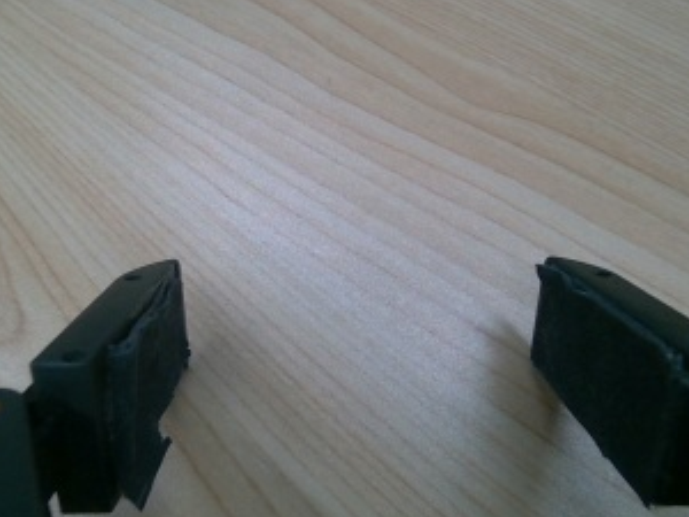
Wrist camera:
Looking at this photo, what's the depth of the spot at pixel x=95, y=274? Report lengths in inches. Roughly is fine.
Maybe 4 inches.
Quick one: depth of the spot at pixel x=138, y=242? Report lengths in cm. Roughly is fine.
It's about 12 centimeters away.
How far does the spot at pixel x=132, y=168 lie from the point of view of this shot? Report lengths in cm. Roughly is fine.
About 13 centimeters from the camera.
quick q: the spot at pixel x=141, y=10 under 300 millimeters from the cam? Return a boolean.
true
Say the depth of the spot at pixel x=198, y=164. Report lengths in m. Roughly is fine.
Approximately 0.13 meters.
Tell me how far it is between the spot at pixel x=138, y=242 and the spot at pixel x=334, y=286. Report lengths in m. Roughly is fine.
~0.05 meters
